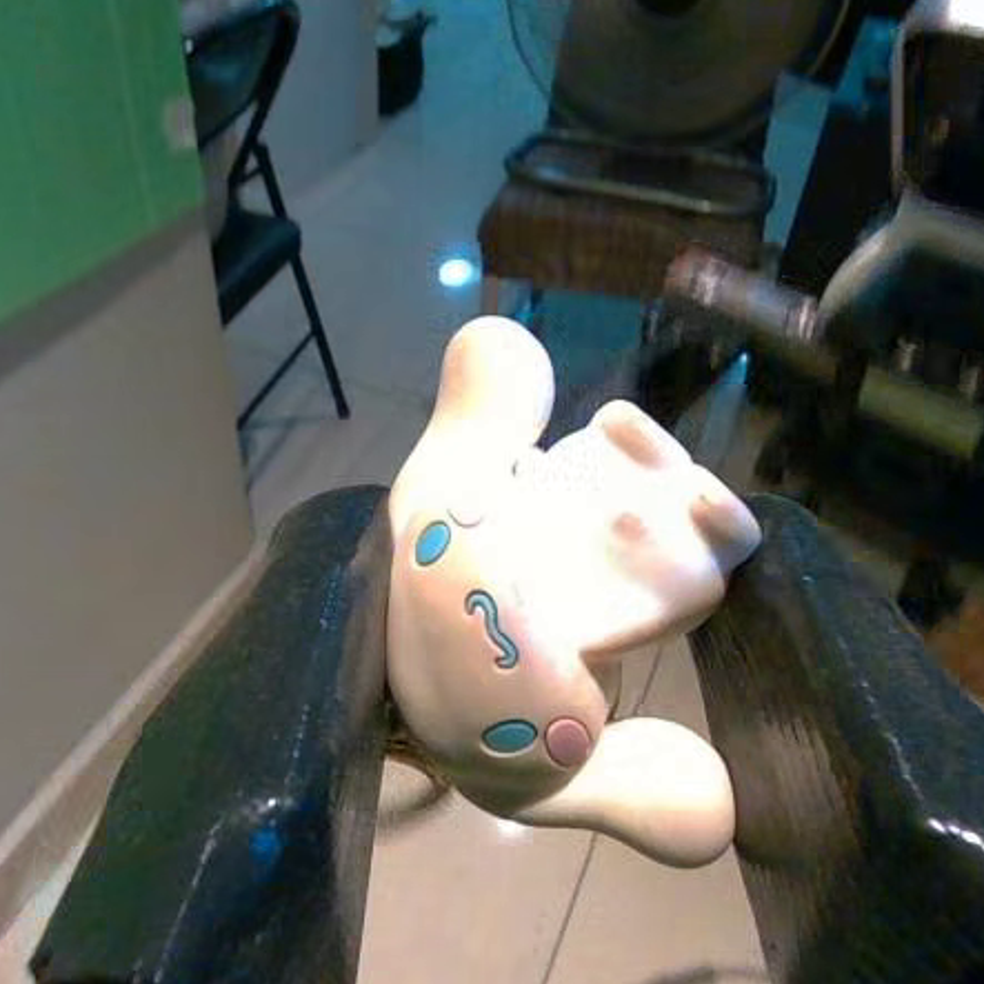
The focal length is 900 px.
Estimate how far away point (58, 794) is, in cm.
89.3
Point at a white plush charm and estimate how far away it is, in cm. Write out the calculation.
Pixel: (563, 556)
Opposite edges: (392, 574), (717, 603)
Size in pixels = √((717 − 392)² + (603 − 574)²) = 326 px
Real size ≈ 3.1 cm
Distance = focal length × real size ÷ size in pixels = 900 × 3.1 ÷ 326 = 8.6 cm
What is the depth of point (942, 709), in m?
0.063
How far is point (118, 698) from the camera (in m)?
0.954
